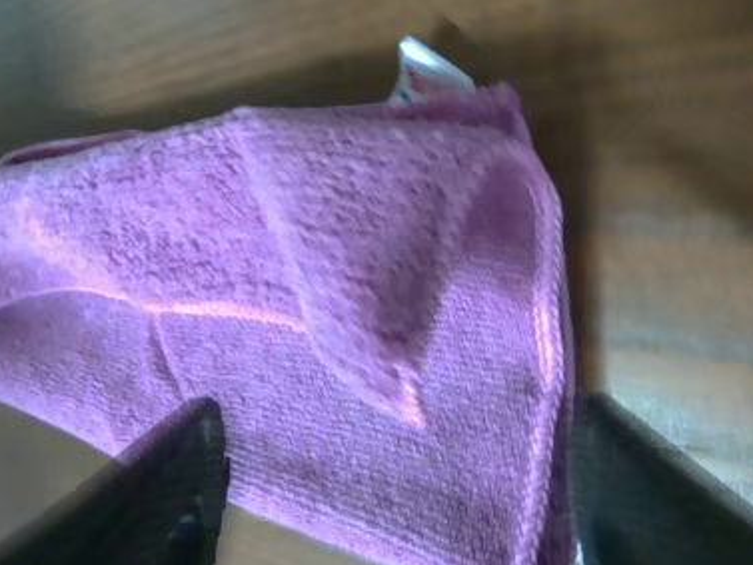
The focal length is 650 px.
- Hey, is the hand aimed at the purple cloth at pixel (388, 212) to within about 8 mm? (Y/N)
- N
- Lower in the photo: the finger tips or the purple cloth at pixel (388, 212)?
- the finger tips
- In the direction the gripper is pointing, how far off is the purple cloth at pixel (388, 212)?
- 4.0 cm
